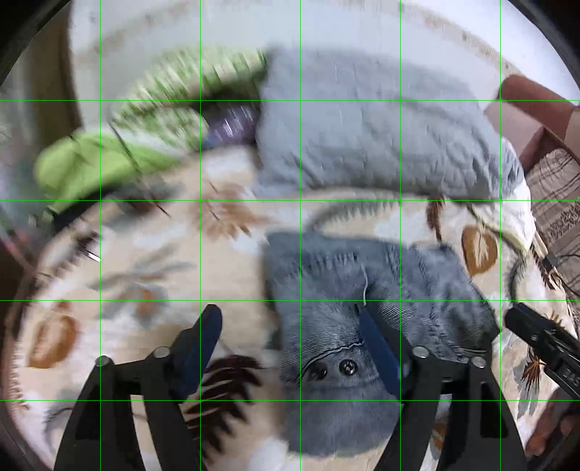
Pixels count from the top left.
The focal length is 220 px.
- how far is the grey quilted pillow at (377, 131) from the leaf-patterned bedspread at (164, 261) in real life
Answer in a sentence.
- The direct distance between the leaf-patterned bedspread at (164, 261) and the grey quilted pillow at (377, 131) works out to 40.1 cm.
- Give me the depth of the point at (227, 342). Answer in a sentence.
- Relative to the camera, the point at (227, 342) sits at a depth of 21.0 cm.
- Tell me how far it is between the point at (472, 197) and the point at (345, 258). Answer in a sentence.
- Going straight from the point at (472, 197) to the point at (345, 258) covers 41.9 cm.
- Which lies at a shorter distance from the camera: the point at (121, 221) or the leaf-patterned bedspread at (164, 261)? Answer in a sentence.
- Depth-wise, of the point at (121, 221) and the leaf-patterned bedspread at (164, 261), the nearer is the leaf-patterned bedspread at (164, 261).
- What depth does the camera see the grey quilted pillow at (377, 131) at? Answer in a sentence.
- In this image, the depth of the grey quilted pillow at (377, 131) is roughly 32.5 cm.
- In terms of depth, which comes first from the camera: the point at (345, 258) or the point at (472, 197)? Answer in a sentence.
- Of the point at (345, 258) and the point at (472, 197), the camera is closer to the point at (345, 258).
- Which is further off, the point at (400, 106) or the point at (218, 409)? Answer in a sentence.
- Looking at the point at (400, 106) and the point at (218, 409), the one further back is the point at (400, 106).
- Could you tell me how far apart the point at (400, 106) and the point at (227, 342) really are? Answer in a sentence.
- A straight line from the point at (400, 106) to the point at (227, 342) would be 48.2 cm long.
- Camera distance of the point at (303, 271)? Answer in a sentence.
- From the viewpoint of this photo, the point at (303, 271) is 21.3 cm away.
